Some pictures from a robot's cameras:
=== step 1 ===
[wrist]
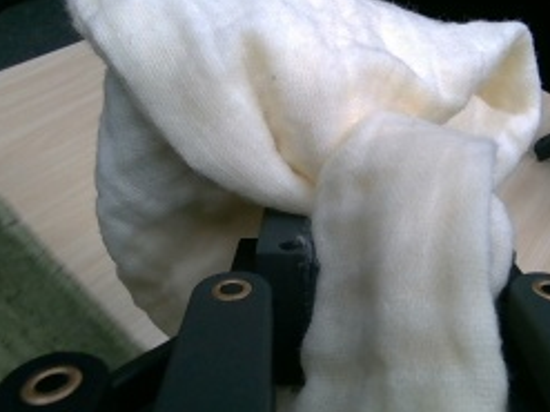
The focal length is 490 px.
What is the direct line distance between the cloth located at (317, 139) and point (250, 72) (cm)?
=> 1.7 centimetres.
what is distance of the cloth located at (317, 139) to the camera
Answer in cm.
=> 8.5 centimetres.
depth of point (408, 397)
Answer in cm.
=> 6.5 centimetres.
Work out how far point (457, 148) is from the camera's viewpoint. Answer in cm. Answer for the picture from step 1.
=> 7.1 centimetres.
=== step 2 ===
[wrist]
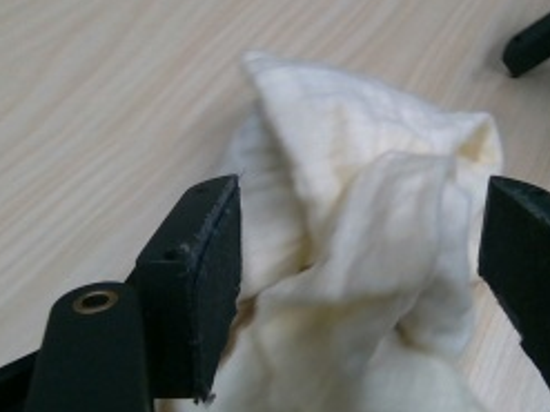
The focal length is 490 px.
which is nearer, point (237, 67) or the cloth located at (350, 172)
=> The cloth located at (350, 172).
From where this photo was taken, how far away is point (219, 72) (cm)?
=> 23.0 centimetres.
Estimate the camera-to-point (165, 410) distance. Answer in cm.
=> 14.2 centimetres.
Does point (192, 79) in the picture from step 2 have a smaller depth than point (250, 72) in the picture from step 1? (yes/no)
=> No.
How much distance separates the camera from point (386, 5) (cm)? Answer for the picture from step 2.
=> 26.4 centimetres.
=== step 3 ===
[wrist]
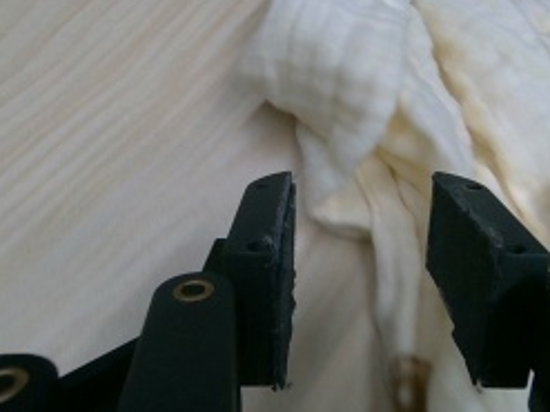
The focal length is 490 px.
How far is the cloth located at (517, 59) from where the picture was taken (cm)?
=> 13.9 centimetres.
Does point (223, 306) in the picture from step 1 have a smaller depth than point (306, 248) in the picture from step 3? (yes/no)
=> Yes.
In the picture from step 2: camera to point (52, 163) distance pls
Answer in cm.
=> 20.0 centimetres.
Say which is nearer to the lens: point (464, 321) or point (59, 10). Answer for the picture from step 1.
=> Point (464, 321).
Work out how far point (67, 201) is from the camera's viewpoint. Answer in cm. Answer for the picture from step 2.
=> 19.2 centimetres.
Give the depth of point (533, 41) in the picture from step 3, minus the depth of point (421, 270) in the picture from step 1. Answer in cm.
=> 7.6 centimetres.
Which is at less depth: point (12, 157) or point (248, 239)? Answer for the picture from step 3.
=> Point (248, 239).
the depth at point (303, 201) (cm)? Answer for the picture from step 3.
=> 14.7 centimetres.
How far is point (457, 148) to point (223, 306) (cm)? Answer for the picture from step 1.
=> 4.2 centimetres.
